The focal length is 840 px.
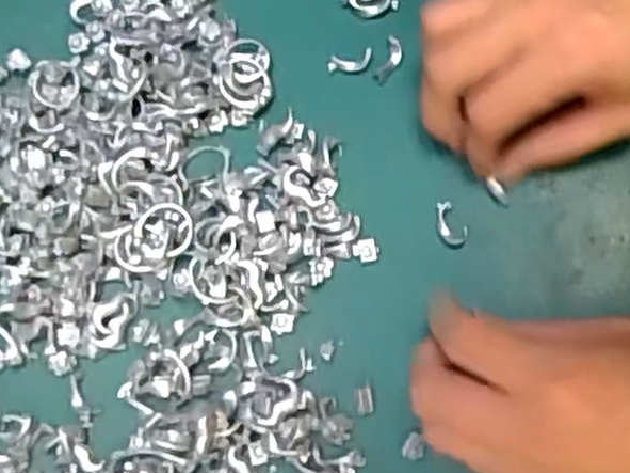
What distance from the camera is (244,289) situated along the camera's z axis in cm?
33.9

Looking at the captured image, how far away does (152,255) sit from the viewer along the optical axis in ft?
1.148

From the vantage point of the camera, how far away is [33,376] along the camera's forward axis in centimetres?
35.6

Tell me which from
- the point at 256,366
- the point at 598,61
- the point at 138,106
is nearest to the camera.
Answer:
the point at 598,61

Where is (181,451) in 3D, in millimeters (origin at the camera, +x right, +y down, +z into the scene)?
(-49, 81, 332)

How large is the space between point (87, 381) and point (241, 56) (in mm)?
146

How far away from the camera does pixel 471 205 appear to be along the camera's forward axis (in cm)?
33.9

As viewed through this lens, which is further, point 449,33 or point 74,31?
point 74,31

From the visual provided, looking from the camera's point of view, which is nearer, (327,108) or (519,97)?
(519,97)

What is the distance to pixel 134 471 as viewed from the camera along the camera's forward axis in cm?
33.0

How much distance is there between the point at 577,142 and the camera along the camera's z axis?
0.319 meters

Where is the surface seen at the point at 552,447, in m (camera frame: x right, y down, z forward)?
(0.074, 0.066, 0.255)

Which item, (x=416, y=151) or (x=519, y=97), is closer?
(x=519, y=97)

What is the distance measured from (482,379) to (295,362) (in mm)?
91

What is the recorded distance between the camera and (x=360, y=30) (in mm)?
365

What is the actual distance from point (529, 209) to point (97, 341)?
0.180 meters

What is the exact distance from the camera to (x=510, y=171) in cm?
33.4

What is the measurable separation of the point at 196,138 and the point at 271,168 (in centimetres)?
3.6

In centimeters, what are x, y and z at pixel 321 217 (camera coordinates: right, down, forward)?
(0.4, -0.8, 34.7)

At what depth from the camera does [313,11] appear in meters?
0.375

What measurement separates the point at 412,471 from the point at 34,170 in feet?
0.651

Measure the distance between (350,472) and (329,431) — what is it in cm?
1.7

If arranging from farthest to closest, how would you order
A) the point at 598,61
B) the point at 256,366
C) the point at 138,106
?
the point at 138,106, the point at 256,366, the point at 598,61
